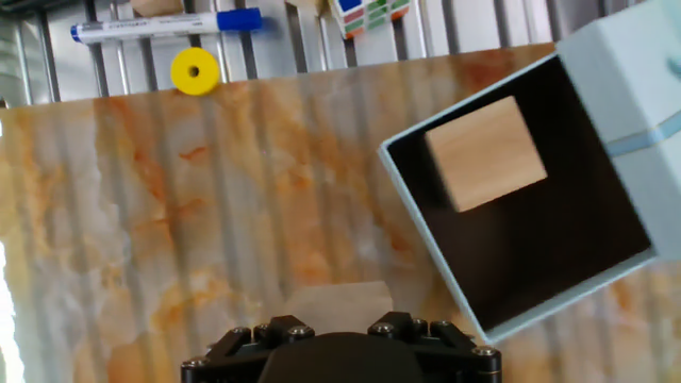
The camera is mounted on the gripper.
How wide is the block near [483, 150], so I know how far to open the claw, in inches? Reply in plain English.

The width across the block near [483, 150] works out to 2.5 inches.

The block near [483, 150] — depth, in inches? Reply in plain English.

The block near [483, 150] lies at roughly 12.4 inches from the camera.

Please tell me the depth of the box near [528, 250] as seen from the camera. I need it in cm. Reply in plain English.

In camera coordinates, the box near [528, 250] has a depth of 31.8 centimetres.

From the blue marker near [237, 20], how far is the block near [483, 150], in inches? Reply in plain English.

Taking depth into account, the blue marker near [237, 20] and the block near [483, 150] are 8.1 inches apart.

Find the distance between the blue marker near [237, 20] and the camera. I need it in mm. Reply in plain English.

From the viewpoint of this photo, the blue marker near [237, 20] is 362 millimetres away.

